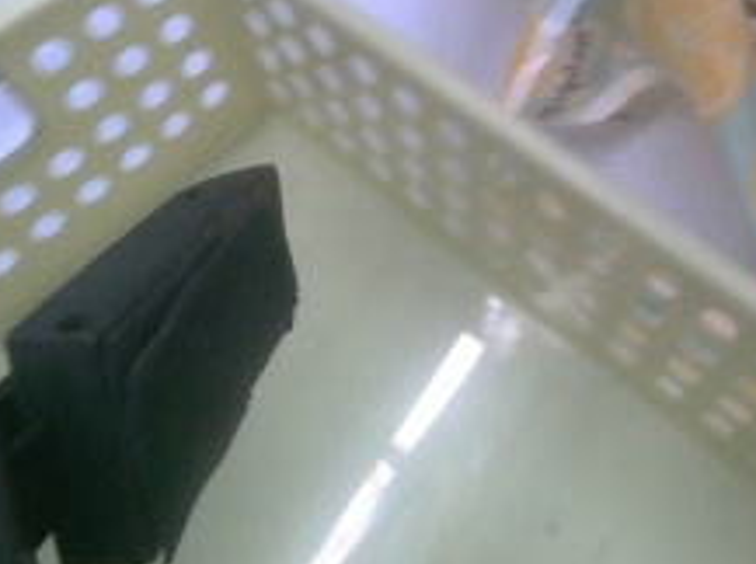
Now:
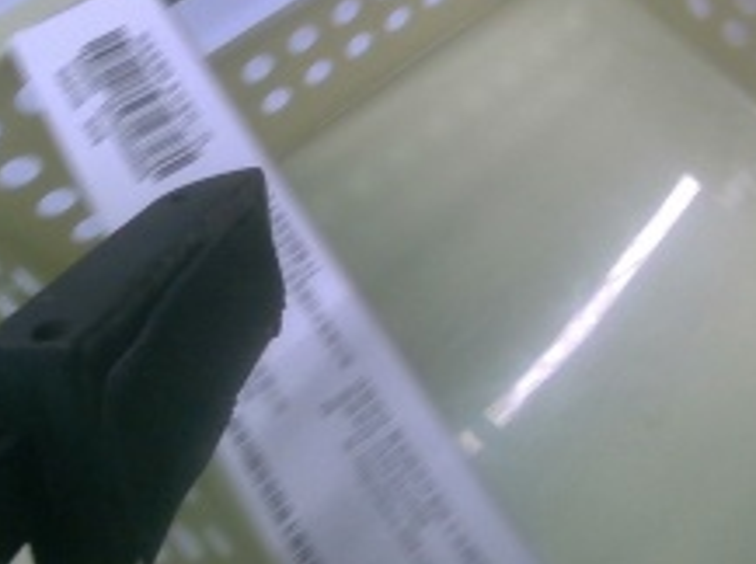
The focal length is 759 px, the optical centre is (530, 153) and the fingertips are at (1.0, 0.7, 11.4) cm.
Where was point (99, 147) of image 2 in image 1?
out of view
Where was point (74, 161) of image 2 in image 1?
out of view
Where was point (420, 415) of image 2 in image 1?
out of view
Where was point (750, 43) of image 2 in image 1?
[432, 207]
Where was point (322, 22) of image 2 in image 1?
out of view
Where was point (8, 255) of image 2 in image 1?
out of view
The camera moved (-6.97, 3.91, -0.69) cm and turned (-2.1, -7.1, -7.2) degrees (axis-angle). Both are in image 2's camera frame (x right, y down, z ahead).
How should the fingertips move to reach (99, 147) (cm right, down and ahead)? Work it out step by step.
Match in image 1: out of view, so can't triangulate
Estimated depth: about 13.3 cm
Right of the camera = (x - centre x) * depth / focal length = (99 - 530) * 13.3 / 759 = -7.6 cm
Down from the camera = (y - centre y) * depth / focal length = (147 - 153) * 13.3 / 759 = -0.1 cm
Offset = (right, down, depth) - fingertips = (-7.6, -0.1, 13.3) - (1.0, 0.7, 11.4) = (-8.6, -0.8, 1.9) cm
Is that point where the fingertips would close? no
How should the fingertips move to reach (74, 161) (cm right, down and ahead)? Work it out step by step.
Match in image 1: out of view, so can't triangulate
Estimated depth: about 13.2 cm
Right of the camera = (x - centre x) * depth / focal length = (74 - 530) * 13.2 / 759 = -7.9 cm
Down from the camera = (y - centre y) * depth / focal length = (161 - 153) * 13.2 / 759 = 0.1 cm
Offset = (right, down, depth) - fingertips = (-7.9, 0.1, 13.2) - (1.0, 0.7, 11.4) = (-8.9, -0.6, 1.8) cm
Is that point where the fingertips would close? no
